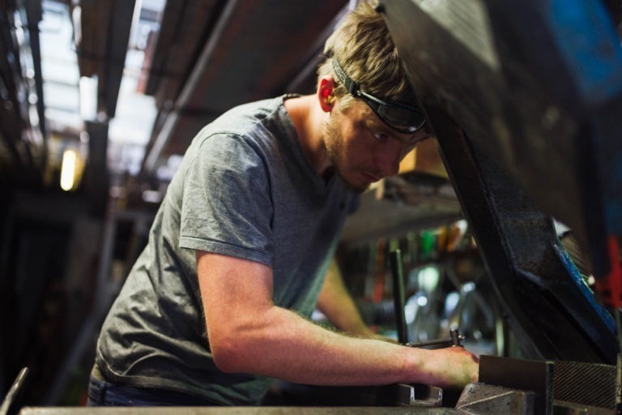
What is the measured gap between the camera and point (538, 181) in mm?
621

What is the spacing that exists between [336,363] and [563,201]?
513 millimetres

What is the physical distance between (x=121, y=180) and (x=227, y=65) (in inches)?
175

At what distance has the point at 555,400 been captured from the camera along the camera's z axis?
852 millimetres

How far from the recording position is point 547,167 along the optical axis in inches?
23.0

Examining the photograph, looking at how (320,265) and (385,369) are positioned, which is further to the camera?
(320,265)

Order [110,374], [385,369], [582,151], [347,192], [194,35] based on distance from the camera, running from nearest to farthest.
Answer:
[582,151] → [385,369] → [110,374] → [347,192] → [194,35]

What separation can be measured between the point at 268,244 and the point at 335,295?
24.9 inches

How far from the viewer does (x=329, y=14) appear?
2615mm

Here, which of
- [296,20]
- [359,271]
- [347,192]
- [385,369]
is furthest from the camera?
[359,271]

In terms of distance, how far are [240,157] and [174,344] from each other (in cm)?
43

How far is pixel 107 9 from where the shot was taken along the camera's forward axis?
8.89 feet

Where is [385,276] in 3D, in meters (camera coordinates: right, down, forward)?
(0.55, 0.52, 4.30)

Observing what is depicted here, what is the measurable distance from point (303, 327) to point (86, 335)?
19.8 ft

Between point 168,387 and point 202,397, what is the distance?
83 millimetres

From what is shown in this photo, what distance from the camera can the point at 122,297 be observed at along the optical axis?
133cm

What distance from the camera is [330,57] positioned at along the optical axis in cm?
133

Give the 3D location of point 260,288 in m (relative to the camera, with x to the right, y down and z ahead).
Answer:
(-0.09, 0.14, 1.03)

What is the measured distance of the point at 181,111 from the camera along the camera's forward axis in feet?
13.0

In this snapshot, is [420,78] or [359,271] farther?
[359,271]

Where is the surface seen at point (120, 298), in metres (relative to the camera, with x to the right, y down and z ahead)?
(-0.45, 0.21, 1.35)

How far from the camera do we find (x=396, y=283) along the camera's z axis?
4.26 ft

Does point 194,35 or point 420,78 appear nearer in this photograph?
point 420,78
